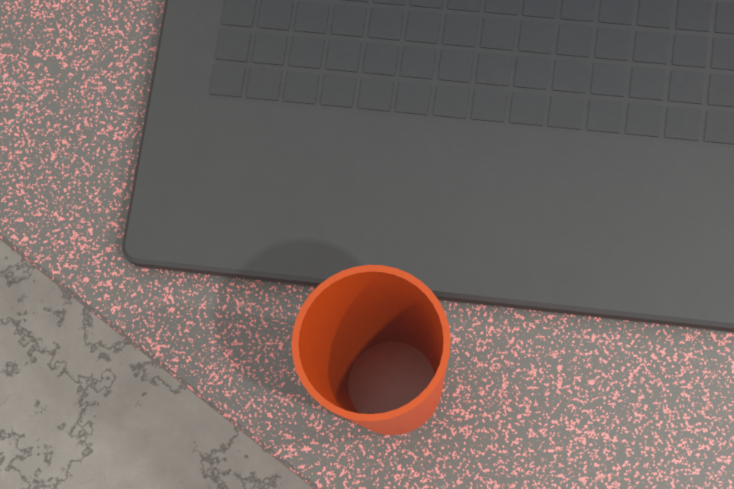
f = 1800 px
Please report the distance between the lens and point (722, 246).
861 millimeters, roughly.
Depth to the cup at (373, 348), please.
Its depth is about 874 millimeters.
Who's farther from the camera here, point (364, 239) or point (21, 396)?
Probably point (21, 396).
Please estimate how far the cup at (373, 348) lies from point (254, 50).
165 millimeters or so.
